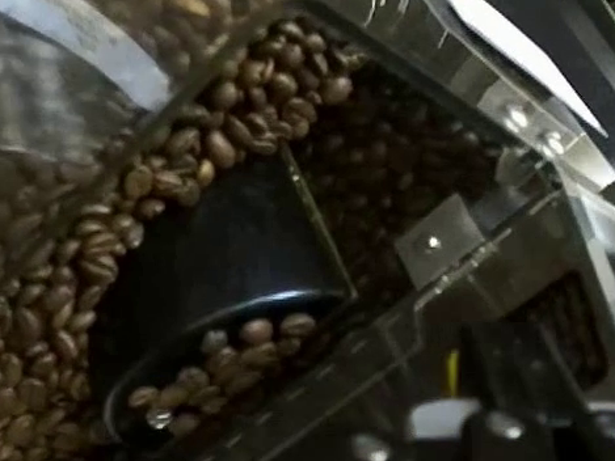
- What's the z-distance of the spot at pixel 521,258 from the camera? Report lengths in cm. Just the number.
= 24.1
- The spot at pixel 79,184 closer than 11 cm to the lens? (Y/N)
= N
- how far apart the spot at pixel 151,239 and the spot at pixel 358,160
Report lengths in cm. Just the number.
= 6.4
